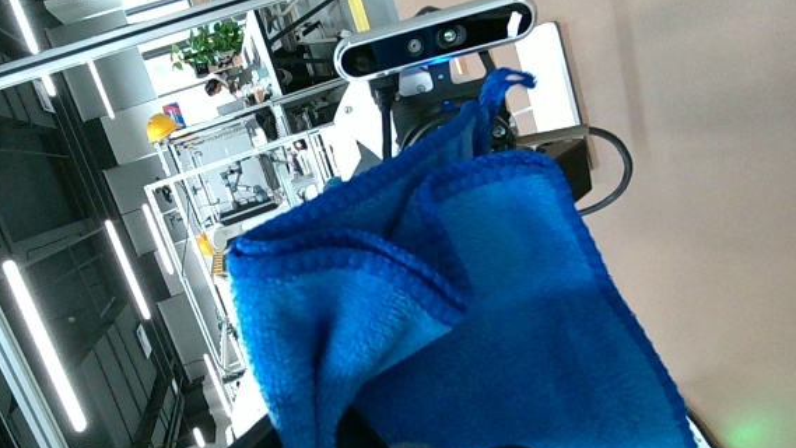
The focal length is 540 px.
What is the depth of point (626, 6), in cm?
67.7
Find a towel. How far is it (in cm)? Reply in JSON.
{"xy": [437, 296], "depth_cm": 13.2}
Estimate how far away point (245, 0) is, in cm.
124.0
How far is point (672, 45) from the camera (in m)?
0.634
